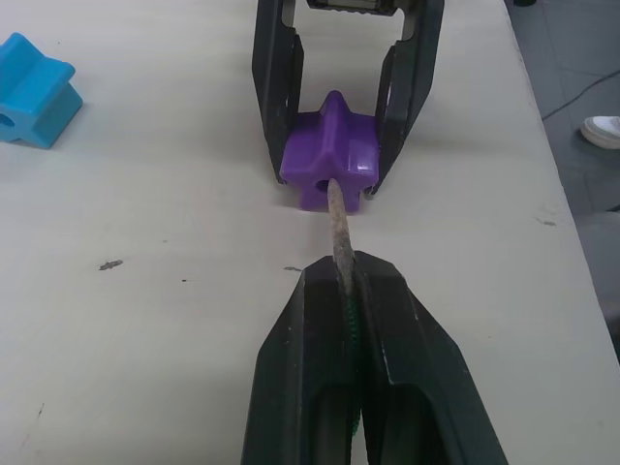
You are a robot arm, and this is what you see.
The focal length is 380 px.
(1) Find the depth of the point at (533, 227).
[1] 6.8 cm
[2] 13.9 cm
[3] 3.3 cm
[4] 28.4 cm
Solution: [2]
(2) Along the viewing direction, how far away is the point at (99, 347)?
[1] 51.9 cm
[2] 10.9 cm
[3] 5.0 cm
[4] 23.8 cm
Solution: [2]
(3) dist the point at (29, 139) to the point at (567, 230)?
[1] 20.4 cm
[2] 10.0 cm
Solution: [1]
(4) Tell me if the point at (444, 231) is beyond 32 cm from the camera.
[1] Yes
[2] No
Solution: [2]
